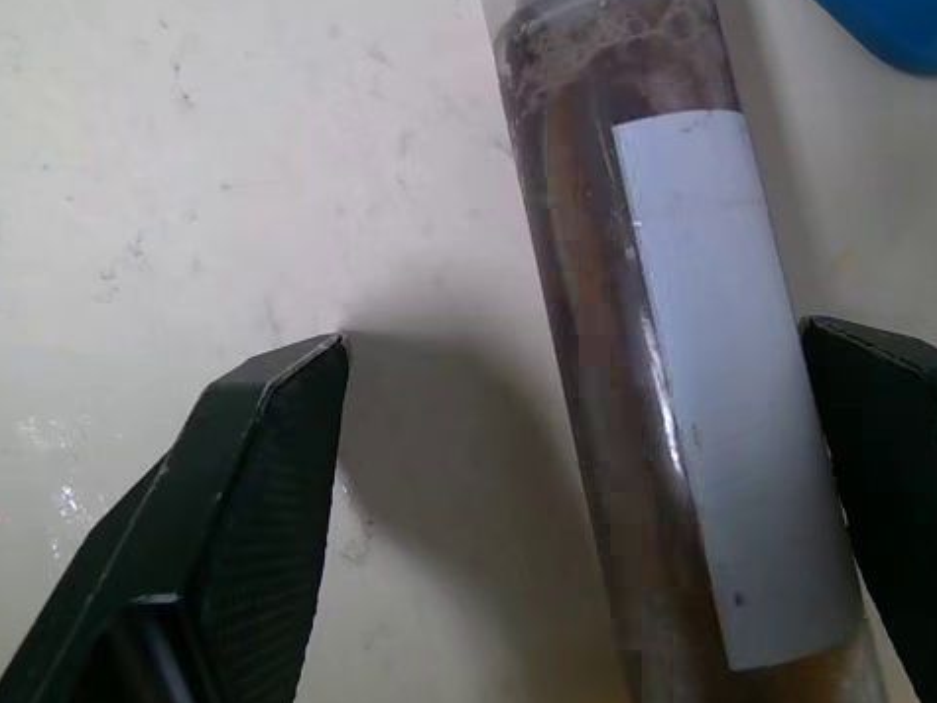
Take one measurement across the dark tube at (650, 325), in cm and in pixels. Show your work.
True size ≈ 2.7 cm
Opposite edges: (554, 346), (787, 296)
Size in pixels = √((787 - 554)² + (346 - 296)²) = 238 px
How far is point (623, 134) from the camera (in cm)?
8.3
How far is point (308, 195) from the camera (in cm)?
10.7
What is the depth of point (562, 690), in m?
0.100
